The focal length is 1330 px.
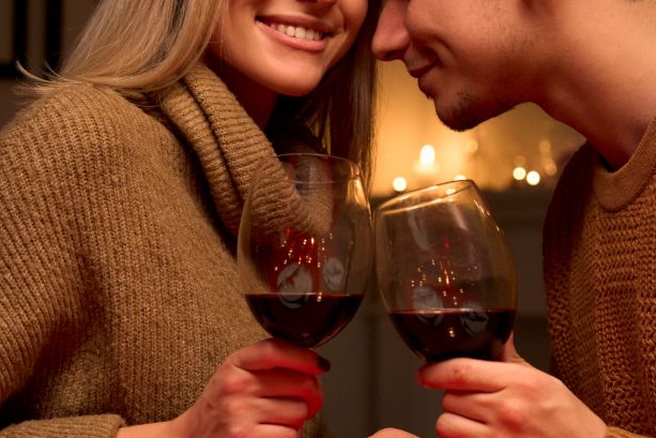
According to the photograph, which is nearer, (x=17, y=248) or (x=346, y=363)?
(x=17, y=248)

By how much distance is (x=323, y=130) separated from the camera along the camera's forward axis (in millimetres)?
2192

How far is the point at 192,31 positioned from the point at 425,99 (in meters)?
2.86

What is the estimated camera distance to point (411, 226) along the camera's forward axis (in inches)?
40.1

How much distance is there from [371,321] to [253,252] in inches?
136

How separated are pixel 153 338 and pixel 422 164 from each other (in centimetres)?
295

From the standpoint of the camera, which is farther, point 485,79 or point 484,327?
point 485,79

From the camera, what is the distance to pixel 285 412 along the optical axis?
1205 mm

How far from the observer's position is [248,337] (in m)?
1.68

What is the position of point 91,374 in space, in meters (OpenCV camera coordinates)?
(-0.28, 0.18, 1.61)

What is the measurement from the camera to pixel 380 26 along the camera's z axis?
1.90 metres

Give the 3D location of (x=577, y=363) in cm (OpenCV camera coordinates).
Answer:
(33, 19, 172)

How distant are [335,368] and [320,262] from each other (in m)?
3.50

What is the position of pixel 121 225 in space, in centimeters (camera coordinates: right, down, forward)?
(-25, 1, 161)

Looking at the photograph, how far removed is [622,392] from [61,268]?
678 mm

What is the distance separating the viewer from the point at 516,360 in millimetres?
1298

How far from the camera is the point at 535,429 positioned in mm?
1112

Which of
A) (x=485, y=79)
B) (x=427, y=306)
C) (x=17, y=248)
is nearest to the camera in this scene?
(x=427, y=306)

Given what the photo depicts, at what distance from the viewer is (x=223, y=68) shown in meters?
1.96

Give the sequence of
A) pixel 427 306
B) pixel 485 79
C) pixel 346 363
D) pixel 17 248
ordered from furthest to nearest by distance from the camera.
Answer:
pixel 346 363, pixel 485 79, pixel 17 248, pixel 427 306

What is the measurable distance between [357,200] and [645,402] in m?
0.62

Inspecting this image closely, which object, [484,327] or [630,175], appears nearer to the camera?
[484,327]

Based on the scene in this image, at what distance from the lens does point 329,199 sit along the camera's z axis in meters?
1.06
